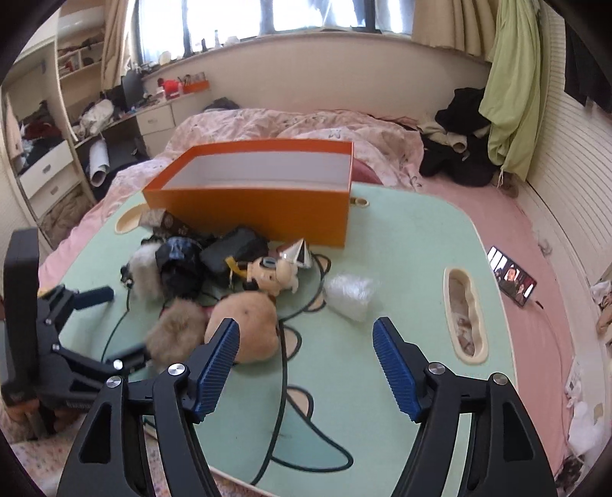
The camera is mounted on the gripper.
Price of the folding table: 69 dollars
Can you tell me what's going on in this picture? A black gripper reaches over a pale green table on a bed in a cluttered bedroom, with an open box and a pile of plush toys and other small items on the table.
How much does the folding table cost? The folding table costs 69 dollars.
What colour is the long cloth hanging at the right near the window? It is light green.
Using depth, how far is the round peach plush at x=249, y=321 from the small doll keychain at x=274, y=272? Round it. The distance is about 2 inches.
